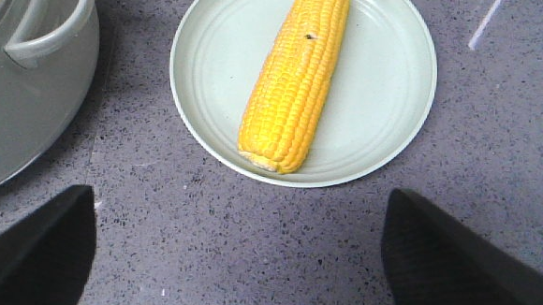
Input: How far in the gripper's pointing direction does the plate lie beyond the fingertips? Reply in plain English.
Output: 226 mm forward.
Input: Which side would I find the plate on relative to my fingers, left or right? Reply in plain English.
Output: I'd say right.
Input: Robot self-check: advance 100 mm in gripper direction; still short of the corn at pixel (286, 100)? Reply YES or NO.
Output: YES
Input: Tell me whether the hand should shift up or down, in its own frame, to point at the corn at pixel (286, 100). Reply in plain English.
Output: Go down.
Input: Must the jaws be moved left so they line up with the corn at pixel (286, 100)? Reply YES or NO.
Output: NO
